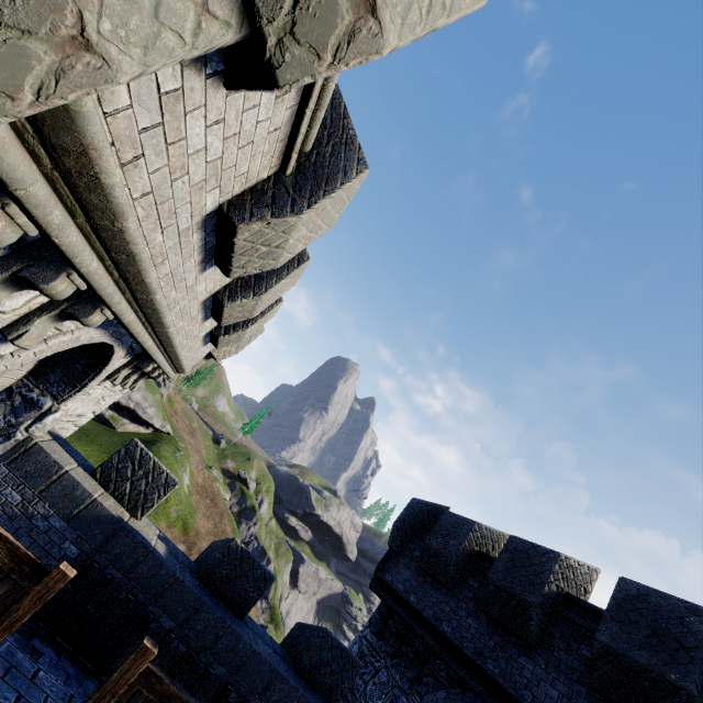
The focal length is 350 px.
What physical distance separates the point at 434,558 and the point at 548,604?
3294 mm

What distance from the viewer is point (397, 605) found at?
1011 centimetres

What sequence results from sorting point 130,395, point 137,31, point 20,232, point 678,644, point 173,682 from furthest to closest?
point 130,395 → point 678,644 → point 173,682 → point 20,232 → point 137,31

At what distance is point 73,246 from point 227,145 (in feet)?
4.35

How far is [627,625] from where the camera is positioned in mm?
5734

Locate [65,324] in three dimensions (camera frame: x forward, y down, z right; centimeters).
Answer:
(420, -32, -342)

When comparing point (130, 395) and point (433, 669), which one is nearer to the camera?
point (433, 669)

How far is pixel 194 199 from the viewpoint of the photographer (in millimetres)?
2967

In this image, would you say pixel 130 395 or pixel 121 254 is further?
pixel 130 395

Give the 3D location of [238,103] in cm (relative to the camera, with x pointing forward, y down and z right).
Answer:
(237, -167, -76)

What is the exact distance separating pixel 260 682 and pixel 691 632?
730cm

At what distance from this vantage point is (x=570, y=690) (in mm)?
5984

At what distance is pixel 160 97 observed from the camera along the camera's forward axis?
1.89 metres

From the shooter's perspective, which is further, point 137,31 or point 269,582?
point 269,582

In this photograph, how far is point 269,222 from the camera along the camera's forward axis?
3541mm

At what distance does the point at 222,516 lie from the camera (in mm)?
44844

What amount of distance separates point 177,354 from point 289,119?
18.8ft

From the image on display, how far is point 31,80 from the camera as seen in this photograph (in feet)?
4.37

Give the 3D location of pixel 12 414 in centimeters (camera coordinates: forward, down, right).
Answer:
(607, 109, -585)

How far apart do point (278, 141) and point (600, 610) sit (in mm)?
9283

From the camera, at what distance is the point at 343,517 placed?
7975cm

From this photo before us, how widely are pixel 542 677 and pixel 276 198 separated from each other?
9.06 metres

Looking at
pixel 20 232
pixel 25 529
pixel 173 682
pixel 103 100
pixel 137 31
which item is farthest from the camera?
pixel 25 529
